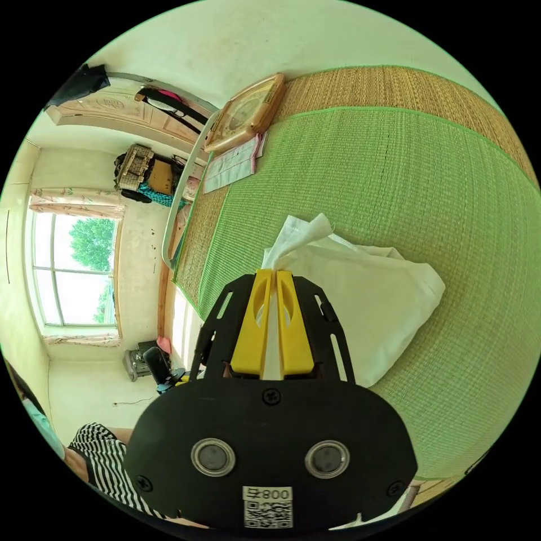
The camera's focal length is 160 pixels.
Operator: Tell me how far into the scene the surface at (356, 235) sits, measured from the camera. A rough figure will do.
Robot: 26 cm
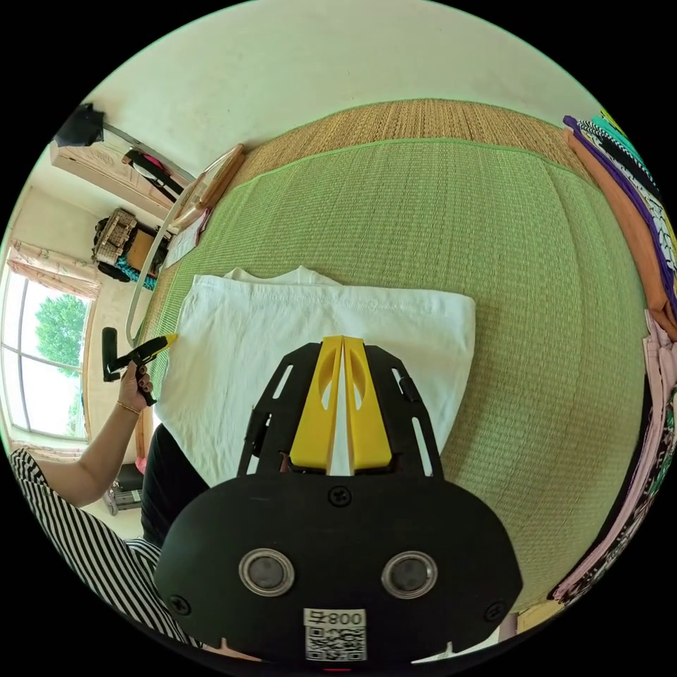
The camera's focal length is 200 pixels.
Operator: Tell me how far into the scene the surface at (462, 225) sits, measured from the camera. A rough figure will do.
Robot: 20 cm
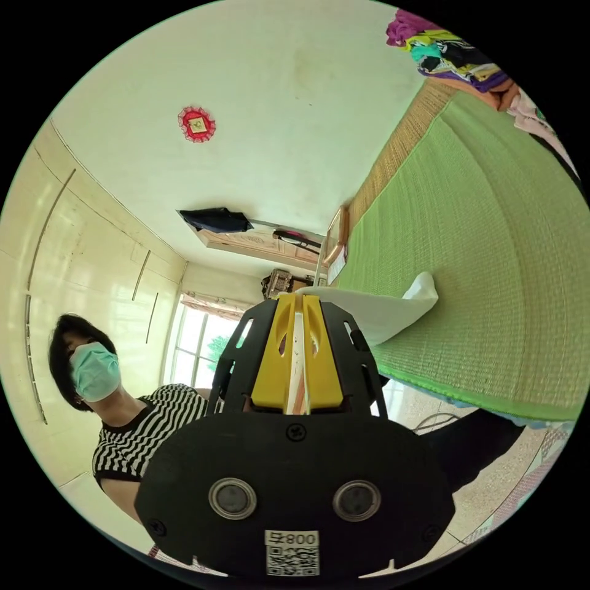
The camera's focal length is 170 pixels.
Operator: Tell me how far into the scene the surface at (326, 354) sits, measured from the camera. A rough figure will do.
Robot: 8 cm
